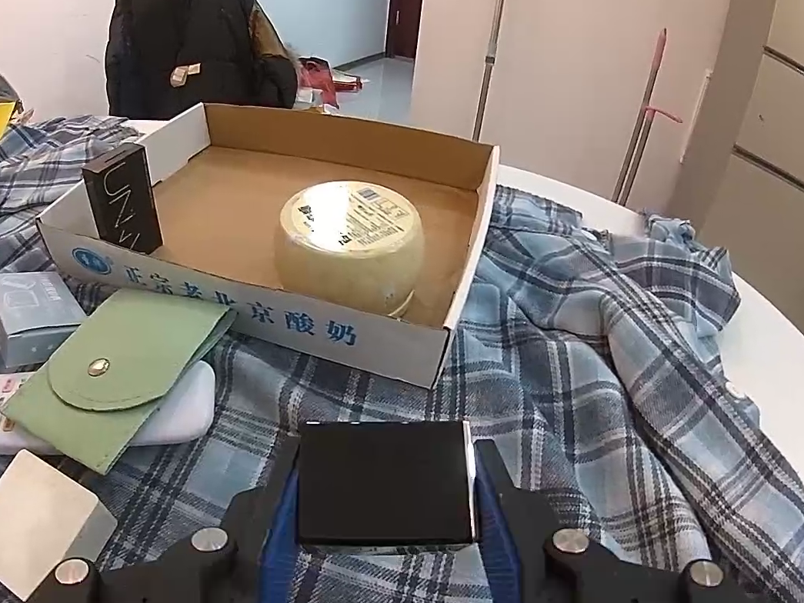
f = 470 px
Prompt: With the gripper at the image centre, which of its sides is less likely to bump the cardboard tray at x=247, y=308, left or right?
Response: right

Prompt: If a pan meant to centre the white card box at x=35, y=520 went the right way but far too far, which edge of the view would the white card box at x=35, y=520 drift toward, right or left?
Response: right

